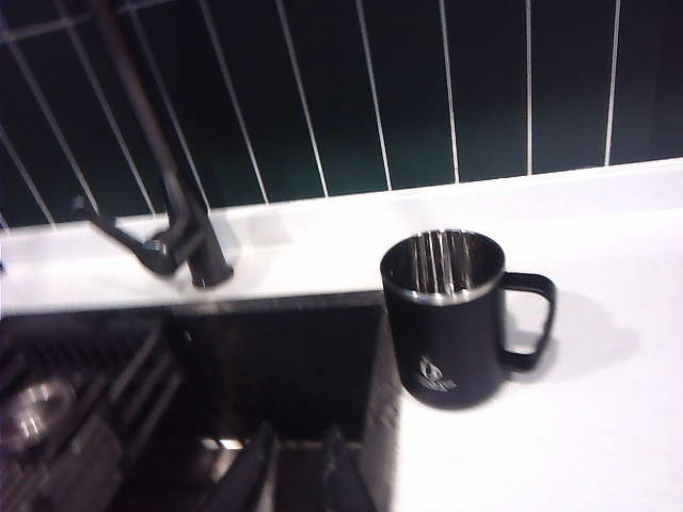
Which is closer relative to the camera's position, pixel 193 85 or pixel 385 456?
pixel 385 456

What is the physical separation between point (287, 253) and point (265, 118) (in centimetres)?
16.3

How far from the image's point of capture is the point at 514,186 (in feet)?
1.743

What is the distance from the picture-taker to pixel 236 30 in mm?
492

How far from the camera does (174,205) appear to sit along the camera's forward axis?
1.677 feet

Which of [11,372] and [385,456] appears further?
[11,372]

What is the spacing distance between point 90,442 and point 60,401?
0.135 m

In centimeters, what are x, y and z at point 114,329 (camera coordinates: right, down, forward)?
(-24.7, 7.9, 51.7)

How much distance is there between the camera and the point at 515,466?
1.032ft

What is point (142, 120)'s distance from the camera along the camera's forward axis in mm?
468

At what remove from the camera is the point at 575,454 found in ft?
1.029

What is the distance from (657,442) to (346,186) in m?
0.384

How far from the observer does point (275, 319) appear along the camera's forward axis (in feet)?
1.642

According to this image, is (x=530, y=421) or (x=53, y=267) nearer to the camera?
(x=530, y=421)

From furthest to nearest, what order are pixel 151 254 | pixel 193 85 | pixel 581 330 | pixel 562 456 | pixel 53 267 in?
pixel 53 267
pixel 193 85
pixel 151 254
pixel 581 330
pixel 562 456

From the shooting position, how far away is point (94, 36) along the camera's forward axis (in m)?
0.517

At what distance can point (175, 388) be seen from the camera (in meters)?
0.523

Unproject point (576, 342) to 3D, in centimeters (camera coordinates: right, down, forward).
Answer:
(18.5, 7.2, 39.4)

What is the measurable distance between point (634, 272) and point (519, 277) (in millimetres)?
196

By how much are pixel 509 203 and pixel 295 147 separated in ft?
0.818

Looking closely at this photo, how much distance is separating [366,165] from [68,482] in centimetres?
40.8

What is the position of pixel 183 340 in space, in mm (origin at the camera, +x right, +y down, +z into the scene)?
(-179, 94, 530)

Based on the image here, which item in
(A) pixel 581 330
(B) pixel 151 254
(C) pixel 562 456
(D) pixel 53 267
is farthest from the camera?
(D) pixel 53 267
